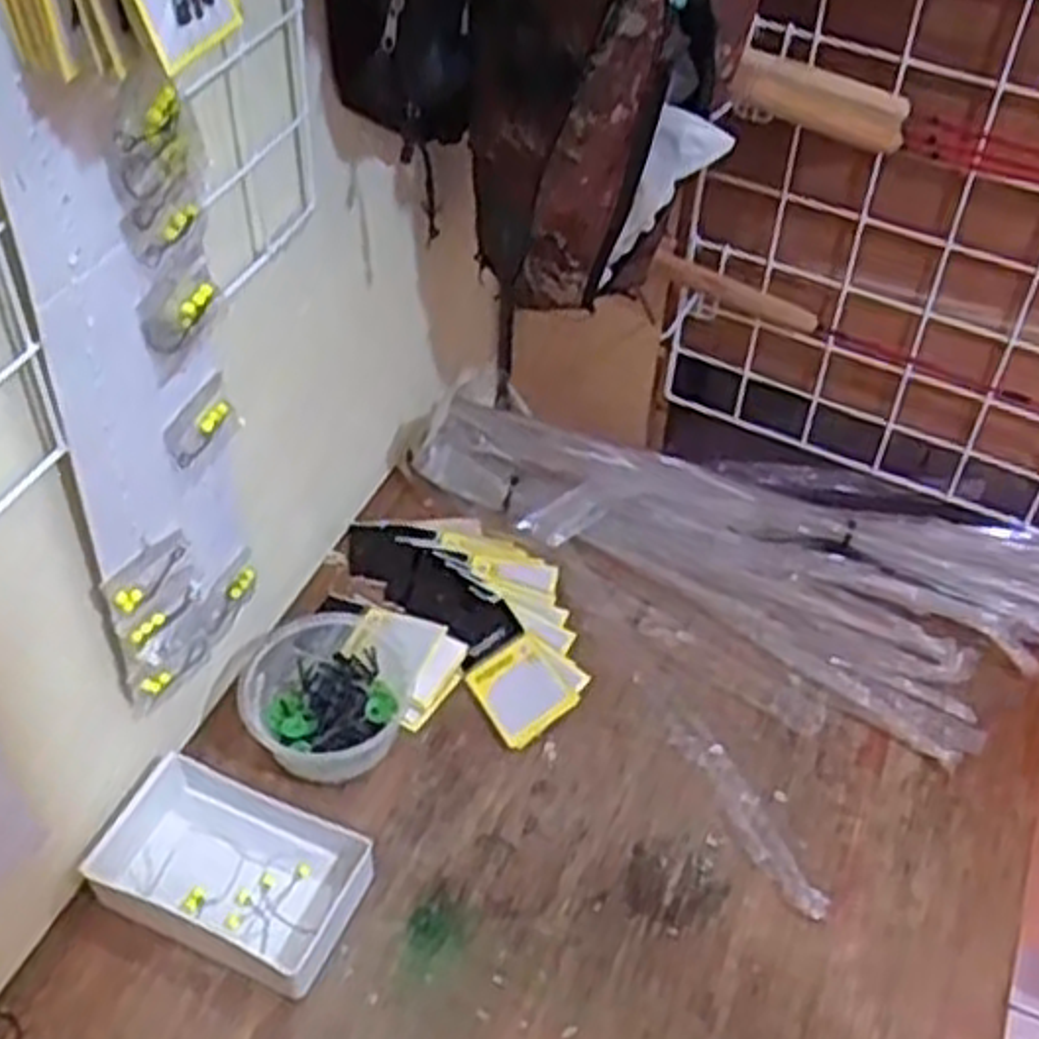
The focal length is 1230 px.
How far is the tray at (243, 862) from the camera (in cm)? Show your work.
Opposite edges: (118, 815), (347, 927)
Real span ≈ 14.4 cm
Span in pixels = sqrt((347 - 118)^2 + (927 - 815)^2) = 255 px
Depth = focal length * real span / span in pixels = 1230 * 14.4 / 255 = 69.5 cm
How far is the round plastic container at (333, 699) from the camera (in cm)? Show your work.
Opposite edges: (322, 611), (322, 784)
Real span ≈ 10.6 cm
Span in pixels = 784 - 611 = 173 px
Depth = focal length * real span / span in pixels = 1230 * 10.6 / 173 = 75.4 cm
